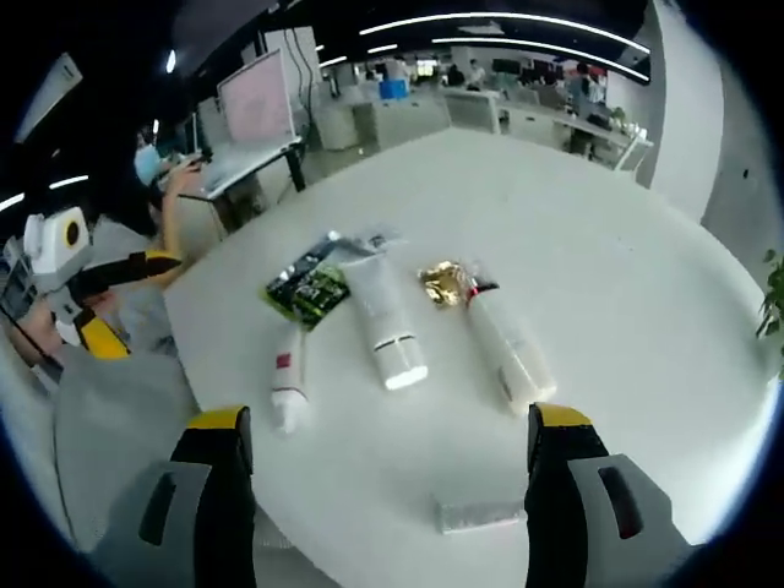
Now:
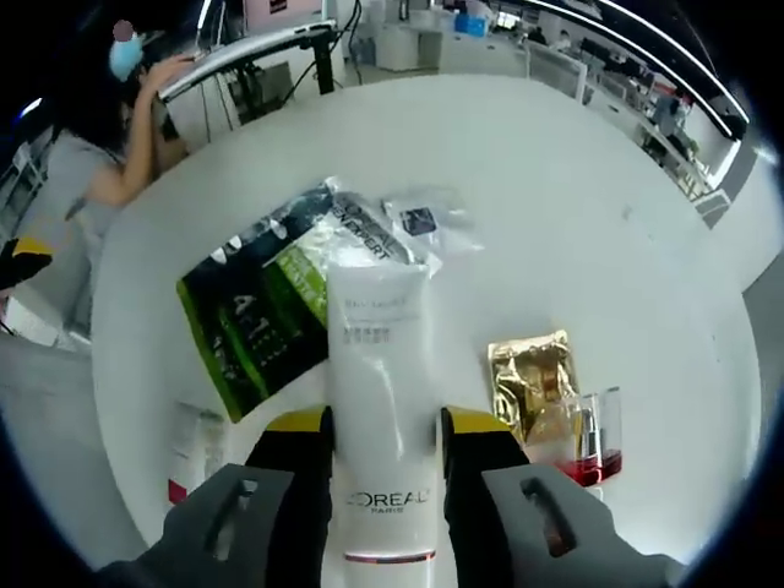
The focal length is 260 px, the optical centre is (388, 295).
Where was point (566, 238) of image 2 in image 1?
[457, 225]
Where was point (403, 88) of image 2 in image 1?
[354, 174]
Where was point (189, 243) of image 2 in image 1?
[257, 278]
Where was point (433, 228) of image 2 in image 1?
[384, 242]
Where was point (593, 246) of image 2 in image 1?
[477, 224]
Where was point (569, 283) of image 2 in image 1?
[459, 243]
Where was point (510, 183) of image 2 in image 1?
[422, 211]
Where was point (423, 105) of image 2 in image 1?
[368, 183]
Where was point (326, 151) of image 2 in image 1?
[322, 223]
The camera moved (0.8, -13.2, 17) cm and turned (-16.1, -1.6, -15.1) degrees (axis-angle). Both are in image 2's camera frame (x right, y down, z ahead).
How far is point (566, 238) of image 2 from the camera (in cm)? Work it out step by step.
In image 1: (457, 225)
Lens distortion: too large to triangulate
Estimated depth ≈ 18.0 cm
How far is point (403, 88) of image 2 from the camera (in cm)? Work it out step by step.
In image 1: (354, 174)
Lens distortion: too large to triangulate
Estimated depth ≈ 33.4 cm
